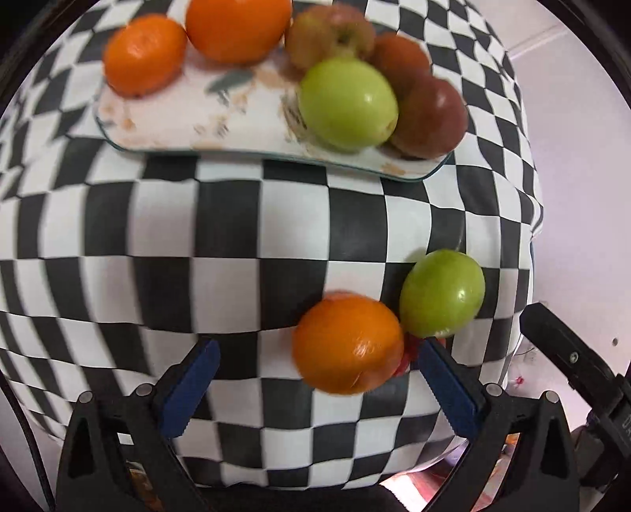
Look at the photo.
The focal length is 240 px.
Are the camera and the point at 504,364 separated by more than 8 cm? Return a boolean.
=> true
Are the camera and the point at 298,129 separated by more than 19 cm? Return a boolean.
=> false
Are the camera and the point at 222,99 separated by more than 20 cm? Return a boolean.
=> false
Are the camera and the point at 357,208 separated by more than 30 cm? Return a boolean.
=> false
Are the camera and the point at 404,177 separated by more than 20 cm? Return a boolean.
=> false
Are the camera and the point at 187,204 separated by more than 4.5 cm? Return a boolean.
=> true
